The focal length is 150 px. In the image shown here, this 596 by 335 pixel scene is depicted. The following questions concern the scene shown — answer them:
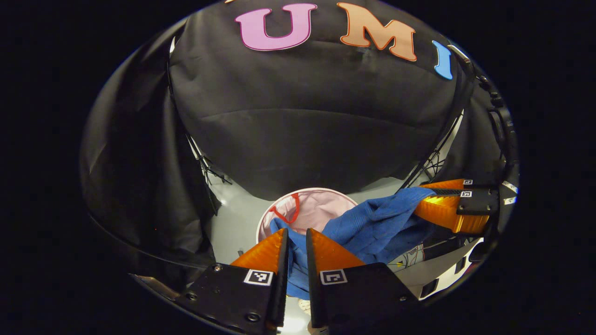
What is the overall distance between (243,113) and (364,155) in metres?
0.526

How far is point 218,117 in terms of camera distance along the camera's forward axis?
0.450m

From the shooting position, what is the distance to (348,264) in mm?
84

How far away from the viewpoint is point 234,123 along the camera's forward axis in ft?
1.576

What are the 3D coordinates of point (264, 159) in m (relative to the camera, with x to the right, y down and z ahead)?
(-0.140, -0.041, 0.607)

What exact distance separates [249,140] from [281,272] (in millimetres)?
532

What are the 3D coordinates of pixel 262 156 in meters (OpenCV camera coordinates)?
(-0.145, -0.055, 0.595)

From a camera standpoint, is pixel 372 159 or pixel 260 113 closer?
pixel 260 113

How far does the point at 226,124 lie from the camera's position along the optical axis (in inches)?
18.82

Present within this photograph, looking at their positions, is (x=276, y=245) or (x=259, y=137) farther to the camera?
(x=259, y=137)

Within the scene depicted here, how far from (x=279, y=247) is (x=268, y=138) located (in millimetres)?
482

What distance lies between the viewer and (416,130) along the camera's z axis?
0.487m

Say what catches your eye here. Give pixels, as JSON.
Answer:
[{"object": "garment", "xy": [373, 223]}, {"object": "hamper", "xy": [321, 207]}]

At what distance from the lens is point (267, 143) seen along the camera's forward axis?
1.814 ft

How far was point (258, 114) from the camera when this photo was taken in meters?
0.461

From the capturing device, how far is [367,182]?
71.8 centimetres

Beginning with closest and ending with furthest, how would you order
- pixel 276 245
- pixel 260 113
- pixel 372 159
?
pixel 276 245
pixel 260 113
pixel 372 159

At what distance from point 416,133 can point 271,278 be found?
73.2cm
